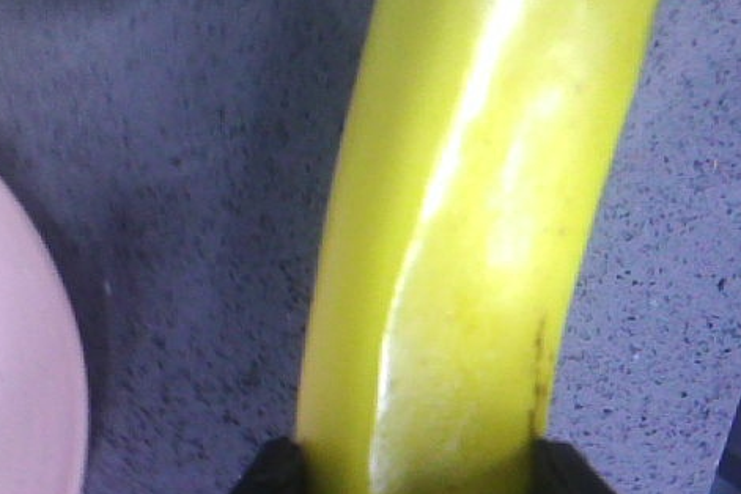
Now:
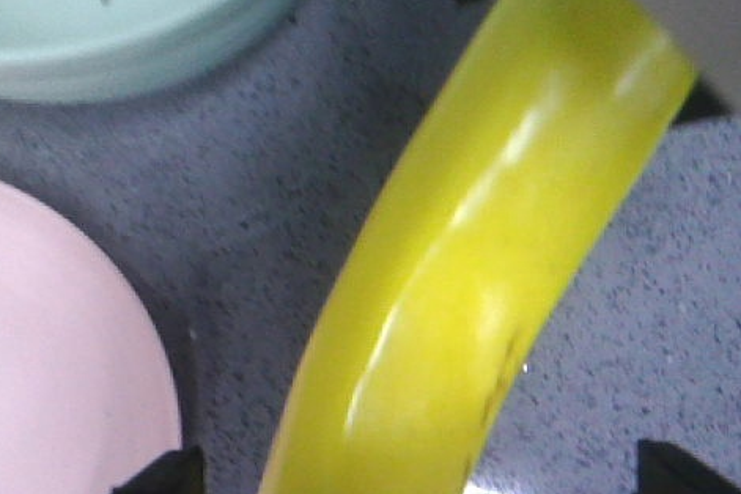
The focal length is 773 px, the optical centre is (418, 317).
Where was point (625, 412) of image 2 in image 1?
[586, 412]
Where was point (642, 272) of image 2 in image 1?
[616, 260]
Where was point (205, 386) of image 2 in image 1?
[115, 346]
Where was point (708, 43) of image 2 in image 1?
moved
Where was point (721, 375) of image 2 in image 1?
[687, 378]
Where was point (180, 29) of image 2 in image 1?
out of view
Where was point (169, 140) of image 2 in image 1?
[91, 50]
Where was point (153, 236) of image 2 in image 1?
[63, 163]
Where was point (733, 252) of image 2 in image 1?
[714, 247]
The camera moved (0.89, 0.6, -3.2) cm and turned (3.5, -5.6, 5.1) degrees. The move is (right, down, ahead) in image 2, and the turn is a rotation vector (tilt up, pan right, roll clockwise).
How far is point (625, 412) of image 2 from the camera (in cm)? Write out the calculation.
Same point in image 1: (586, 412)
Lens distortion: small
Corrected for the turn = (586, 412) rotated by (-3.5, 5.6, -5.1) degrees = (679, 444)
Disparity in x = 679 - 625 = 54 px
Pixels from centre = 679 - 418 = 261 px
Depth = (focal length * move right - pixels from centre * move ahead) / disparity = (773 * 0.89 - 261 * (-3.2)) / 54 = (687.97 - (-835.2)) / 54 = 1523.17 / 54 = 28.2 cm
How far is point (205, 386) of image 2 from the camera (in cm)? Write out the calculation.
Same point in image 1: (115, 346)
Lens distortion: small
Corrected for the turn = (115, 346) rotated by (-3.5, 5.6, -5.1) degrees = (204, 415)
Disparity in y = 415 - 386 = 29 px
Pixels from centre = 415 - 317 = 98 px
Depth = (focal length * move down - pixels from centre * move ahead) / disparity = (773 * 0.6 - 98 * (-3.2)) / 29 = (463.8 - (-313.6)) / 29 = 777.4 / 29 = 26.8 cm
